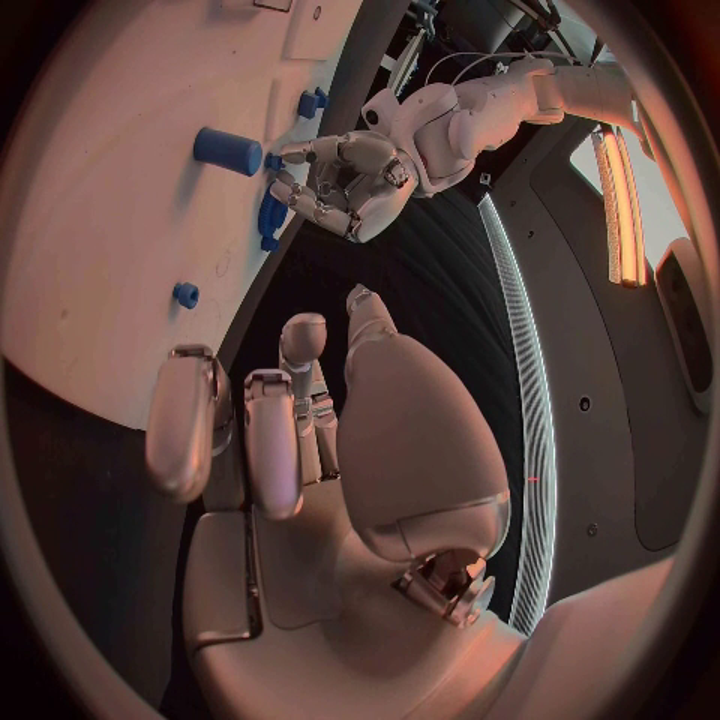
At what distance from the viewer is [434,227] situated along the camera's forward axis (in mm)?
1284

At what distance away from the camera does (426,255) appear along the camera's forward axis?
1120 millimetres

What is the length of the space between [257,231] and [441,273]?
1.174 meters

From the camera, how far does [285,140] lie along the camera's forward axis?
0.578 ft

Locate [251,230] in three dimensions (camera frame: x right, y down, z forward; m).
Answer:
(-0.122, -0.122, 0.201)

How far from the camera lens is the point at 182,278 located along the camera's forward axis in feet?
0.347

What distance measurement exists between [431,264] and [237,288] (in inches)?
45.13

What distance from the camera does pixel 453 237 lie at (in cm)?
138.9

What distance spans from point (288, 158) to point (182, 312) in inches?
6.73

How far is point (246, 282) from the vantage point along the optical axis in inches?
9.99

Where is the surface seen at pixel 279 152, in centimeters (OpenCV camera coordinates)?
(-8.7, -19.4, 17.9)

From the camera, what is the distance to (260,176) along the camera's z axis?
16.6 cm

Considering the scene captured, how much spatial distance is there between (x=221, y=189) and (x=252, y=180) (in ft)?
0.187

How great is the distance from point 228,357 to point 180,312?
197mm

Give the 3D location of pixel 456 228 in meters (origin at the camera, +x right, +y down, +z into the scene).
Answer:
(0.885, -0.907, 1.481)

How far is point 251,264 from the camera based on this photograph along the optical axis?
0.804 ft

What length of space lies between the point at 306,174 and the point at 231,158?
0.315 m

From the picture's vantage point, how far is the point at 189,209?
0.287 feet
